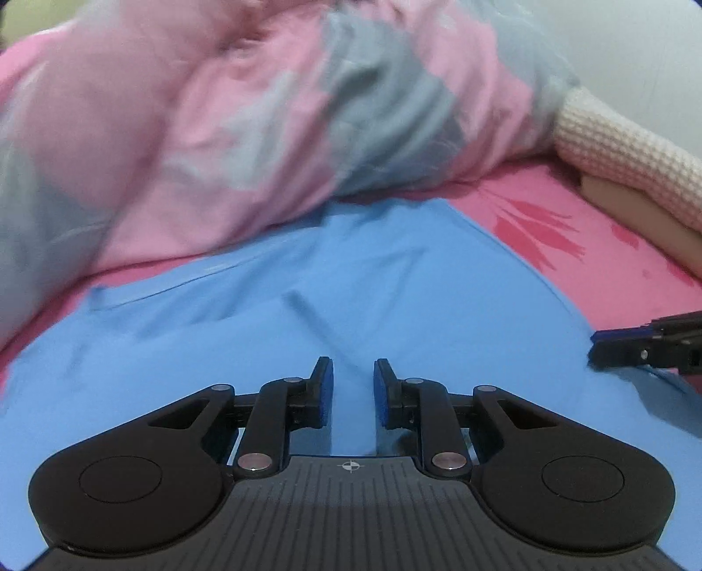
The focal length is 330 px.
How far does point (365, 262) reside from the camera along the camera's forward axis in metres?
0.218

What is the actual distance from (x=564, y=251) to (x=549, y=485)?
262 millimetres

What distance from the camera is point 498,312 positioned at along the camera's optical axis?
186mm

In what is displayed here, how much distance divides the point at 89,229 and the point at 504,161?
457 millimetres

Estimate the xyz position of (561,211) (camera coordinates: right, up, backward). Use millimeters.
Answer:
(228, 85, -300)

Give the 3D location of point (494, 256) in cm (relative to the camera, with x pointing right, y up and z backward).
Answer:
(10.5, 2.4, -22.7)

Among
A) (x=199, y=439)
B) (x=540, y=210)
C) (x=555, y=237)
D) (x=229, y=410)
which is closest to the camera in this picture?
(x=199, y=439)

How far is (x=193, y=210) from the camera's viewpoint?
22.1cm

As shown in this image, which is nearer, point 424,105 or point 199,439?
point 199,439

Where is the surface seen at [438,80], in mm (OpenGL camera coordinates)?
(74, 178, -233)

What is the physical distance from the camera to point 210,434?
7.1cm

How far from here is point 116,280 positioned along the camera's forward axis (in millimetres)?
207

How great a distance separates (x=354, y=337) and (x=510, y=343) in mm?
88

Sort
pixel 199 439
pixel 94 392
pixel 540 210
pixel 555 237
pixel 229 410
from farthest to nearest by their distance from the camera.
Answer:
pixel 540 210
pixel 555 237
pixel 94 392
pixel 229 410
pixel 199 439

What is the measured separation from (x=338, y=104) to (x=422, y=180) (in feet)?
0.348

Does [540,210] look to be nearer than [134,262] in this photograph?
No

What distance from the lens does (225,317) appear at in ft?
0.616

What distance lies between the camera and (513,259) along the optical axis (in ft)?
0.741

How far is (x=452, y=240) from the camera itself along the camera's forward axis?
23.9 centimetres

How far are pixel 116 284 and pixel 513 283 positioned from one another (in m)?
0.287

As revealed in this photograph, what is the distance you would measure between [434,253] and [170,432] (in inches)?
7.87

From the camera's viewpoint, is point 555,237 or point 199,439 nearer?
point 199,439

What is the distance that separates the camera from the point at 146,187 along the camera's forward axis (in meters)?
0.216
